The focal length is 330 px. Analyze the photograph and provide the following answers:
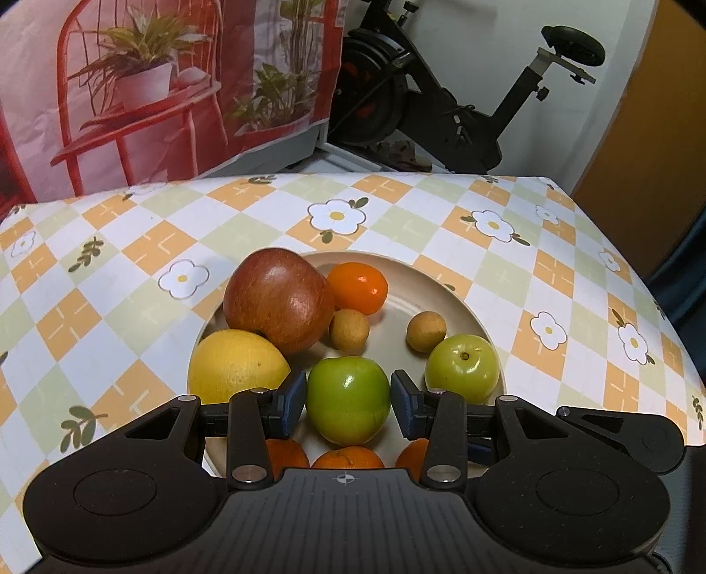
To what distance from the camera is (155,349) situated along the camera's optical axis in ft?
0.664

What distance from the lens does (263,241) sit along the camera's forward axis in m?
0.280

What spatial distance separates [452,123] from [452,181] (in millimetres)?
679

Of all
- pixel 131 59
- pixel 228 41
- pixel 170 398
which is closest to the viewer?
pixel 170 398

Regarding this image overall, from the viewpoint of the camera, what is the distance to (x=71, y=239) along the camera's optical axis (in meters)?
0.252

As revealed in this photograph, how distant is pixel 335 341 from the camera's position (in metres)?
0.208

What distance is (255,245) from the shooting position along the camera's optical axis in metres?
0.276

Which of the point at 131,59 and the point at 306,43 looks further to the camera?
the point at 306,43

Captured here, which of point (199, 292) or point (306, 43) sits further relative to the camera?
point (306, 43)

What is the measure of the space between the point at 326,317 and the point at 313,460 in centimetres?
8.5

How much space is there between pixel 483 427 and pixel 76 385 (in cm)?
25.0

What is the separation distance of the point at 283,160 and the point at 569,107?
1120 mm

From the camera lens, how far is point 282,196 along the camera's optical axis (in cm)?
32.6

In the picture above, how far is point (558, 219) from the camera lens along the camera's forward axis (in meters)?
0.386

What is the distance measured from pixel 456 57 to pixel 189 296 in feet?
4.452

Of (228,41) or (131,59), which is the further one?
(228,41)

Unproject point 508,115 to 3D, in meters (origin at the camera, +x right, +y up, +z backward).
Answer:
(0.520, 0.585, -0.843)

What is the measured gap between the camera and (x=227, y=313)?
18.1cm

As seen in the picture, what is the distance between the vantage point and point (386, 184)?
0.365m

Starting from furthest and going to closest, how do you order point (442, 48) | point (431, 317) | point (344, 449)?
1. point (442, 48)
2. point (431, 317)
3. point (344, 449)

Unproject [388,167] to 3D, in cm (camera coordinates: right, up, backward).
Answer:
(17.3, 53.0, -125.8)

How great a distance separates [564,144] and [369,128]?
797 millimetres

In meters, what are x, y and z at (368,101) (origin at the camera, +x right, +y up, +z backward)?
(0.083, 0.745, -1.088)
